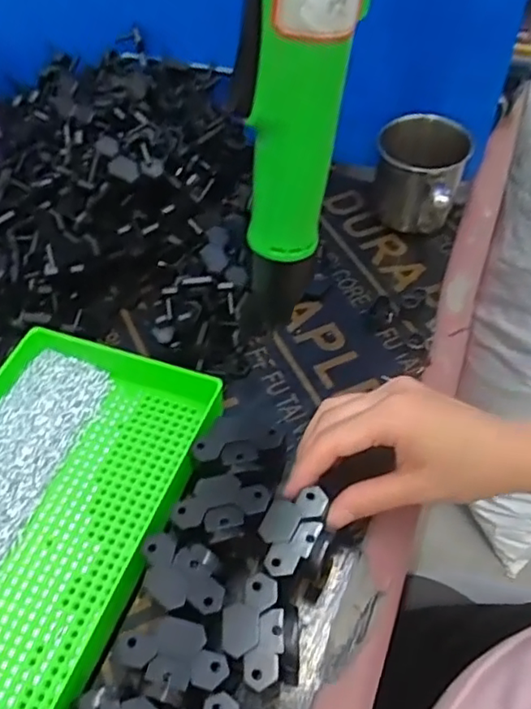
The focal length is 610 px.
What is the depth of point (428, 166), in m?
0.484
